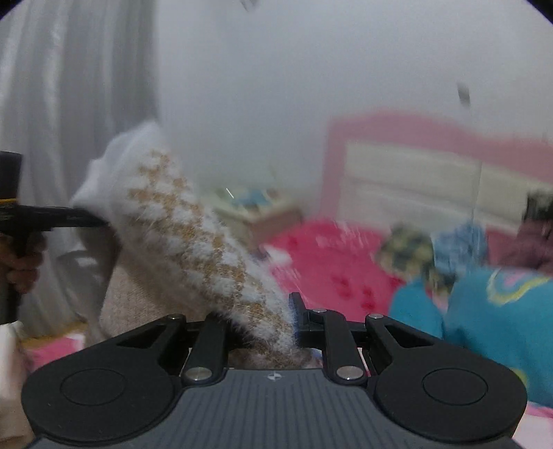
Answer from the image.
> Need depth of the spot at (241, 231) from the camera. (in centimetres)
About 125.6 cm from the camera.
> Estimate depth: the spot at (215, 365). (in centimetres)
Its depth is about 6.0 cm.
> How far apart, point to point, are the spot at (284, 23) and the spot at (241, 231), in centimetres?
I'd say 123.5 cm.
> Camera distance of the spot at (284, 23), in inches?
Roughly 46.5 in.
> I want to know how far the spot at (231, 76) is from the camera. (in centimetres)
Somewhere near 145.1 cm.
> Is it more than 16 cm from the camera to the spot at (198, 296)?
no
